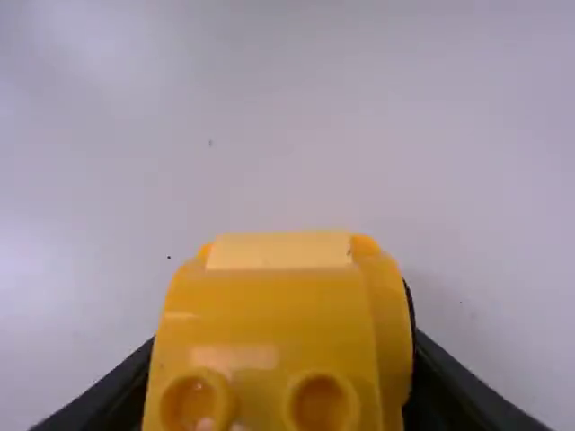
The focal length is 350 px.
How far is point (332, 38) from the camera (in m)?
0.163
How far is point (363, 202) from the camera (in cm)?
12.4
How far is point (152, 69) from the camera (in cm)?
16.5
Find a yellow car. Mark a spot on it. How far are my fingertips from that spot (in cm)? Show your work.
Where the fingertips would meet: at (291, 348), depth ≈ 9.5 cm
Yellow car: at (269, 313), depth ≈ 6.4 cm
Forward = object depth − fingertip depth = 6.4 − 9.5 = -3.1 cm
Right of the fingertips ≈ -0.4 cm
Down from the fingertips ≈ -1.8 cm
Total distance = √(forward² + right² + down²) = √((-3.1)² + (-0.4)² + (-1.8)²) = 3.6 cm
